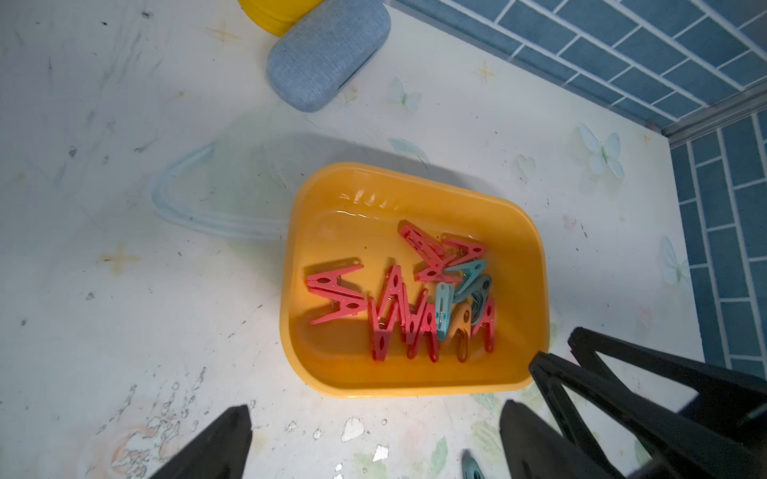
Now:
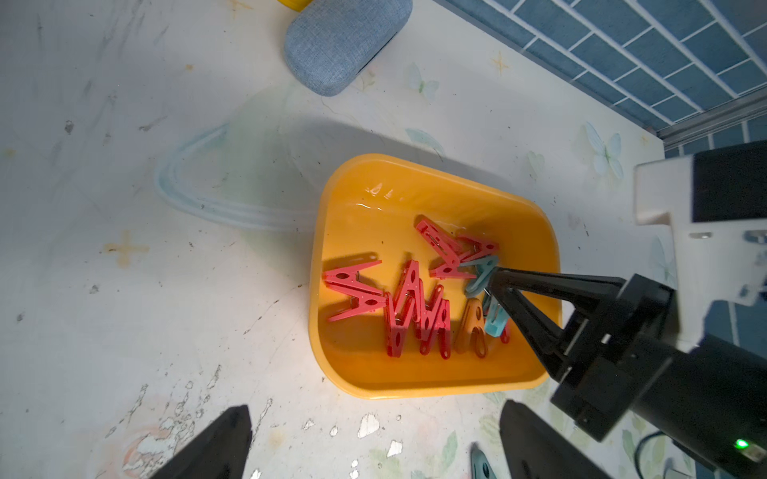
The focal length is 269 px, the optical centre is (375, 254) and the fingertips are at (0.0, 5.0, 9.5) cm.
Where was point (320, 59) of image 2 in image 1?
[299, 78]
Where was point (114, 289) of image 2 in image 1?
[108, 296]
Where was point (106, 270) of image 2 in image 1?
[102, 279]
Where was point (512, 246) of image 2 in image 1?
[500, 249]
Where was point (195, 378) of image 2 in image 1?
[181, 379]
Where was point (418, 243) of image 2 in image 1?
[402, 248]
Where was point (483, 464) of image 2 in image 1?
[474, 471]
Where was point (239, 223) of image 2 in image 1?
[225, 233]
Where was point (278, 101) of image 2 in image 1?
[263, 120]
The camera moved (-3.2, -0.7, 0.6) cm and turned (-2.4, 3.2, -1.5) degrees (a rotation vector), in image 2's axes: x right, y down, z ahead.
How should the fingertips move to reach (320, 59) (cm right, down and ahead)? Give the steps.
Match in image 1: (299, 78)
Lens distortion: small
Without the rotation = (299, 78) rotated by (2.4, -3.2, 1.5) degrees = (285, 56)
Disparity in x = 285 - 320 = -35 px
Pixels from centre = 285 - 375 = -90 px
Depth = (focal length · move right - pixels from centre · move ahead) / disparity = (269 · (-3.2) - (-90) · 0.6) / (-35) = (-860.8 - (-54)) / (-35) = -806.8 / (-35) = 23.1 cm
Right of the camera ≈ -4.8 cm
Down from the camera ≈ -15.7 cm
Offset = (right, down, depth) - fingertips = (-4.8, -15.7, 23.1) - (0.0, 5.0, 9.5) = (-4.8, -20.7, 13.6) cm
Between the fingers? no
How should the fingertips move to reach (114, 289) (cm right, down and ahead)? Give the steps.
Match in image 1: (108, 296)
Lens distortion: small
Without the rotation = (108, 296) rotated by (2.4, -3.2, 1.5) degrees = (77, 279)
Disparity in x = 77 - 114 = -37 px
Pixels from centre = 77 - 375 = -298 px
Depth = (focal length · move right - pixels from centre · move ahead) / disparity = (269 · (-3.2) - (-298) · 0.6) / (-37) = (-860.8 - (-178.8)) / (-37) = -682 / (-37) = 18.4 cm
Right of the camera ≈ -17.9 cm
Down from the camera ≈ 2.2 cm
Offset = (right, down, depth) - fingertips = (-17.9, 2.2, 18.4) - (0.0, 5.0, 9.5) = (-17.9, -2.8, 8.9) cm
Between the fingers? no
